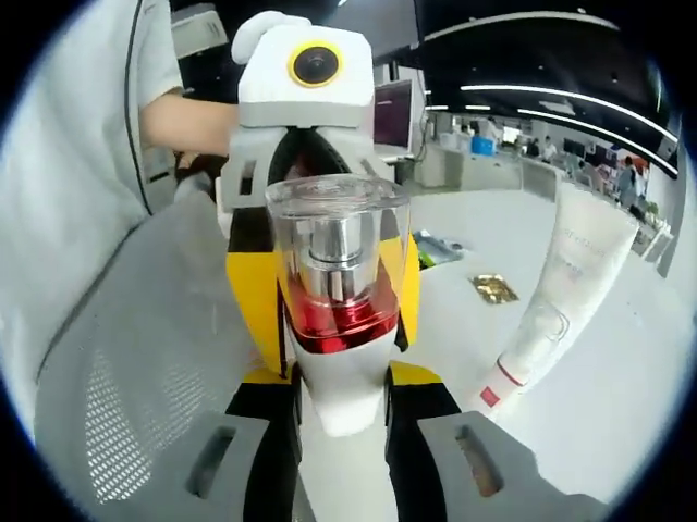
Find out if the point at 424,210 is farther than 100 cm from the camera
nope
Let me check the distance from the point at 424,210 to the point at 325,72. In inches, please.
21.4
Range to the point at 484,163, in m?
2.245
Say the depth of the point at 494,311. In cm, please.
25.1
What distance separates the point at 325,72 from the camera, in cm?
8.7
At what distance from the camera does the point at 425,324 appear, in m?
0.250
